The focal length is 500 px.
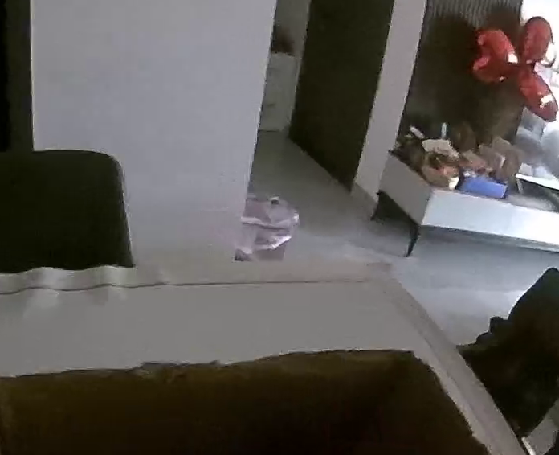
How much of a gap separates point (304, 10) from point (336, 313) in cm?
314.6

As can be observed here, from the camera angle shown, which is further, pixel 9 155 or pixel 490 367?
pixel 490 367

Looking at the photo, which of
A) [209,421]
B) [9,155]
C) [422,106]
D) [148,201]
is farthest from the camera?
[422,106]

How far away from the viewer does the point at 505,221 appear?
8.181 ft

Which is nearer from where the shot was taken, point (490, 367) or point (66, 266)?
point (66, 266)

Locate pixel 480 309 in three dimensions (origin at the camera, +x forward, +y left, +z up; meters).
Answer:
(2.150, -0.950, -0.314)

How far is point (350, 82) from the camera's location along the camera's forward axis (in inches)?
113.29

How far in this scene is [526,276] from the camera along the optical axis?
104.63 inches

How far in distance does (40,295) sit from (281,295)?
0.260 meters

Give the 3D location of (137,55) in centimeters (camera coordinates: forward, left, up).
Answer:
(113.3, 31.5, 43.2)

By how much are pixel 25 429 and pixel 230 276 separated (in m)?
0.376

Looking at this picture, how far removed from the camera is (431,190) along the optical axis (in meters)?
2.199

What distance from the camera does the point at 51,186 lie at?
1.679 ft

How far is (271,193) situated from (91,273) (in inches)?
85.23

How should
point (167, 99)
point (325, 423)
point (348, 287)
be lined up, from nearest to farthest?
1. point (325, 423)
2. point (348, 287)
3. point (167, 99)

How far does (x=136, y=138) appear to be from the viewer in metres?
1.237

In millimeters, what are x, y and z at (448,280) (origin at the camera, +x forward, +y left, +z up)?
(2291, -825, -208)

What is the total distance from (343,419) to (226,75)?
1.117m

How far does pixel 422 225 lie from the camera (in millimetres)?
2280

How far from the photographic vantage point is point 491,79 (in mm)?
2343

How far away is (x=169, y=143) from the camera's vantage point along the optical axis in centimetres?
128.2

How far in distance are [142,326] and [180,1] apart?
931 millimetres

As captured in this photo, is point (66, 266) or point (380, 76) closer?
point (66, 266)
